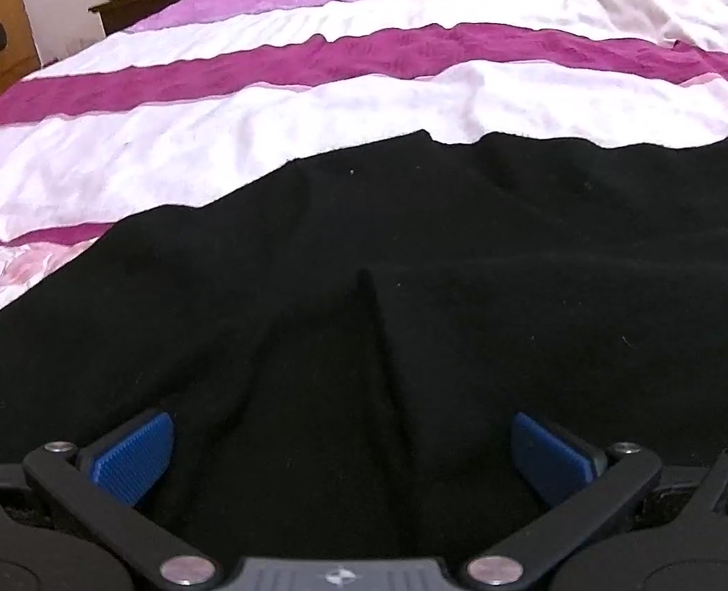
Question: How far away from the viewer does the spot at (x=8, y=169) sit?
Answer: Roughly 37.3 cm.

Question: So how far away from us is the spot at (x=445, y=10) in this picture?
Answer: Roughly 58.6 cm.

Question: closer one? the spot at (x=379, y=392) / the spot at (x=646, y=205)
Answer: The spot at (x=379, y=392).

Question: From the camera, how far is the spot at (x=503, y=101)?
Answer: Roughly 33.2 cm.

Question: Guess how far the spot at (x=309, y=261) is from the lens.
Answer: Roughly 21.9 cm.

